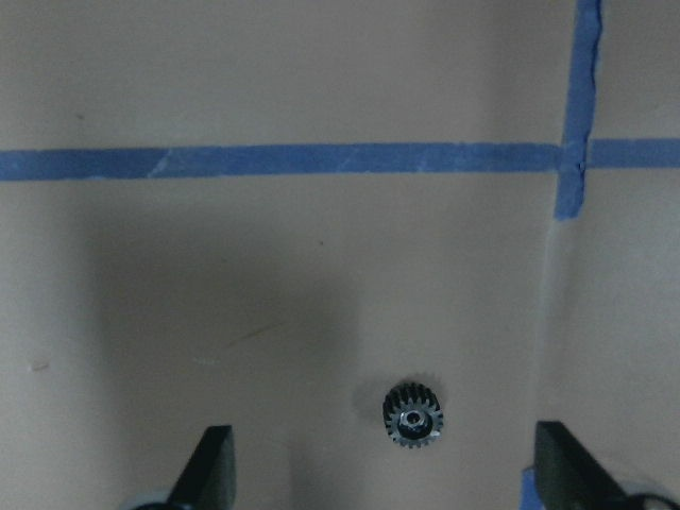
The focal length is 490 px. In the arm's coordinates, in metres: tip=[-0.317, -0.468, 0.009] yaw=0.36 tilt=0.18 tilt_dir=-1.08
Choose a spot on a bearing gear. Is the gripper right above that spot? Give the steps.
Bearing gear: pixel (411, 411)
Where the gripper would land: (375, 396)
Error right in the image ≈ 0.013 m
Error up in the image ≈ -0.005 m
Image right, in the arm's axes = (cos(yaw), sin(yaw)) = (cos(0.36), sin(0.36)) = (0.936, 0.352)
Image up, in the arm's axes = (-sin(yaw), cos(yaw)) = (-0.352, 0.936)
Move = error right * image right + error up * image up = 0.013 * (0.936, 0.352) + (-0.005) * (-0.352, 0.936) = (0.014, 0.000) m
New position = tip + move = (-0.317, -0.468) + (0.014, 0.000) = (-0.303, -0.468) m
Length of the move = sqrt(0.014^2 + 0.000^2) = 0.014 m
Lined up (within 0.02 m)? 0.014 < 0.02, so yes
